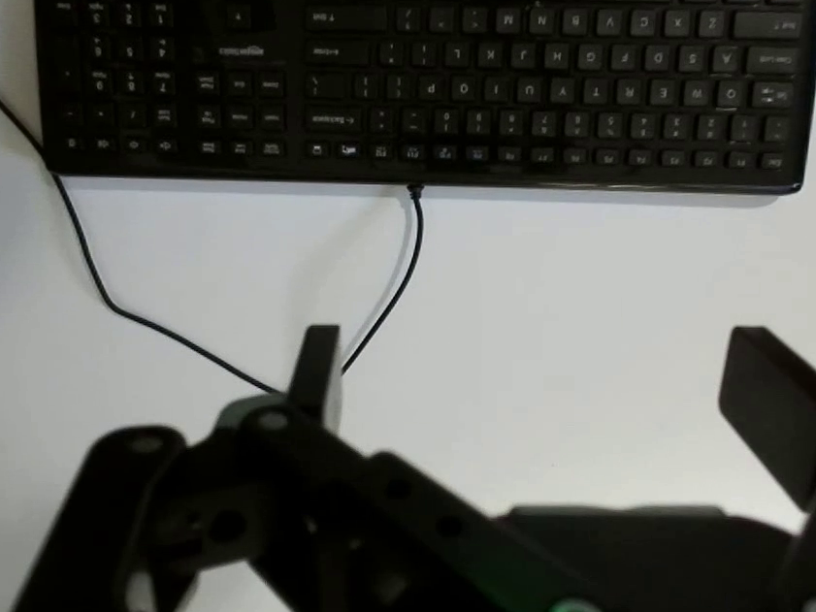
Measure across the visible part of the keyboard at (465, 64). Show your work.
Physical size ≈ 44.9 cm
Edges: (37, 59), (815, 69)
Size in the image = √((815 − 37)² + (69 − 59)²) = 778 px
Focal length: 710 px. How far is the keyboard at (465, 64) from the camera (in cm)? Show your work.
Distance = focal length × physical size ÷ size in the image = 710 × 44.9 ÷ 778 = 41.0 cm
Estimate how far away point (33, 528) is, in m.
0.527
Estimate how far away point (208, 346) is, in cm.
48.3
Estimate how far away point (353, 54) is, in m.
0.412
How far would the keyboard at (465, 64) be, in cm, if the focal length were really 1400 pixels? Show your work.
Distance = focal length × physical size ÷ size in the image = 1400 × 44.9 ÷ 778 = 80.8 cm
